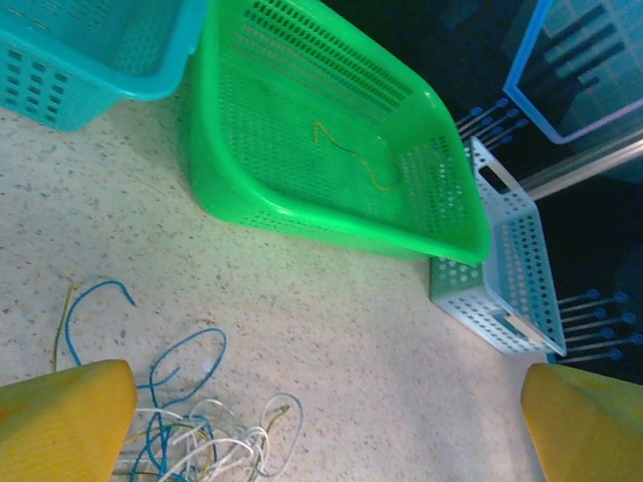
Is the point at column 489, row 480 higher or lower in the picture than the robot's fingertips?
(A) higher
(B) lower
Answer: (B) lower
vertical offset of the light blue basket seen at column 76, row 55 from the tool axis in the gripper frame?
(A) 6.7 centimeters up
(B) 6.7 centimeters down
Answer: (A) 6.7 centimeters up
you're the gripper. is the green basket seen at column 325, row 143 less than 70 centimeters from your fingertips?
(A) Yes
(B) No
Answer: (A) Yes
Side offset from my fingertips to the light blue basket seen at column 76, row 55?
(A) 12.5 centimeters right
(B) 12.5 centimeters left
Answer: (B) 12.5 centimeters left
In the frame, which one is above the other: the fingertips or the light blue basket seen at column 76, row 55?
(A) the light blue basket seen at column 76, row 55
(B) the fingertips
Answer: (A) the light blue basket seen at column 76, row 55
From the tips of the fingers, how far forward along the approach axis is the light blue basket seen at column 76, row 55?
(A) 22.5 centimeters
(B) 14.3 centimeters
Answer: (B) 14.3 centimeters
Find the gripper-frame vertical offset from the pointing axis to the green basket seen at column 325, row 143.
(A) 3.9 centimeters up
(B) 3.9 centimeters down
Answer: (B) 3.9 centimeters down
